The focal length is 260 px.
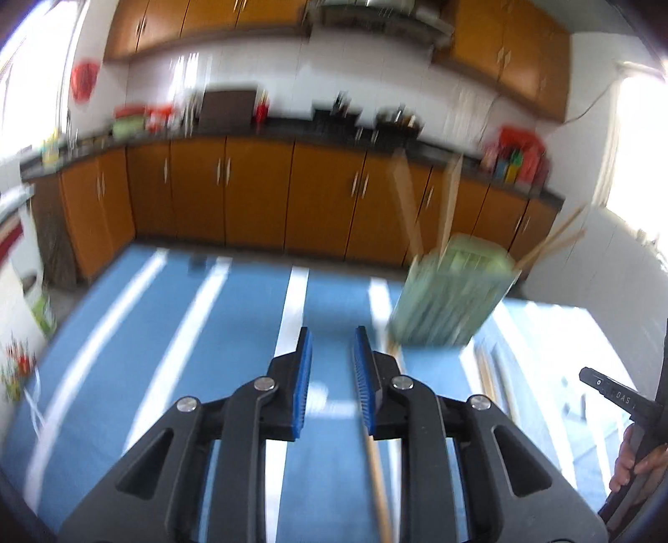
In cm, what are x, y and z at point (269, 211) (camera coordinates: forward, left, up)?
(135.7, 34.9, 33.5)

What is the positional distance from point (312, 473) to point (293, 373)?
16.6 cm

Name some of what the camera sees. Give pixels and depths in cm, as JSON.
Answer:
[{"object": "loose wooden chopstick", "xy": [378, 483], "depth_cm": 17.0}, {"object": "blue striped tablecloth", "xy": [167, 333], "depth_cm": 26.5}, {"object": "pale green slotted utensil holder", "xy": [453, 293], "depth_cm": 25.7}]

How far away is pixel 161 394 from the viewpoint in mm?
200

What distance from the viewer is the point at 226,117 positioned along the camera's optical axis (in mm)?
1422

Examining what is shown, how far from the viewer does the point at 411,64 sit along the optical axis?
1278mm

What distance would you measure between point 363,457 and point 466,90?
2.127 m

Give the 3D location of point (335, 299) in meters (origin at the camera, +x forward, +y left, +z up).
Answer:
(0.377, -0.003, -0.039)

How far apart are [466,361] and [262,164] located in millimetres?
1248

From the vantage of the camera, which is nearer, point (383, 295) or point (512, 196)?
point (383, 295)

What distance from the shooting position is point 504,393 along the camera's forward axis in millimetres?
264

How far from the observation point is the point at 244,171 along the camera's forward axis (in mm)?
1215

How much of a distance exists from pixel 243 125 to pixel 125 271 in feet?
4.655

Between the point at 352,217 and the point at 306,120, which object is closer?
the point at 352,217

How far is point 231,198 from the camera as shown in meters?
1.298

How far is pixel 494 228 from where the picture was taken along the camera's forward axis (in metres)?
1.391

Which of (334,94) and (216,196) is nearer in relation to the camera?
(216,196)

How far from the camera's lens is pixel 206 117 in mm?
1400
